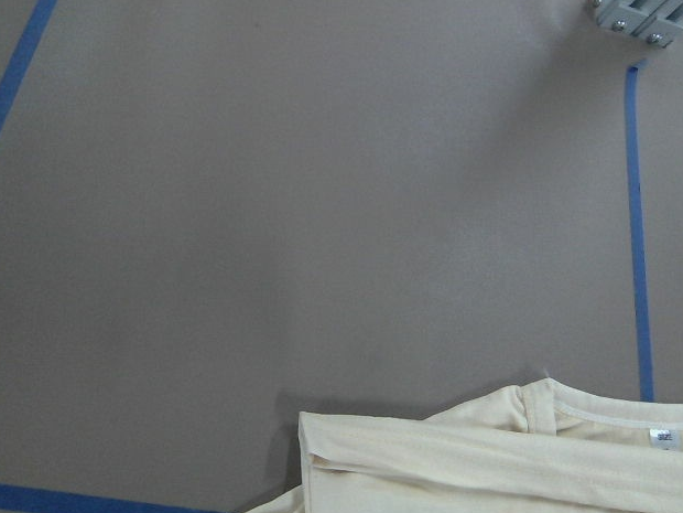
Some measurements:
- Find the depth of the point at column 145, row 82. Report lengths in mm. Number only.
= 295
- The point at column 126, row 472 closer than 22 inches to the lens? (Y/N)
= Y.
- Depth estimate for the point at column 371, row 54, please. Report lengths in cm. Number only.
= 34.0
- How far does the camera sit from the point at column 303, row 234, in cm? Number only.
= 28.9
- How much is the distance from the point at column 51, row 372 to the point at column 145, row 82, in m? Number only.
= 0.166
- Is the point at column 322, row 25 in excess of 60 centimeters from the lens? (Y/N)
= N.
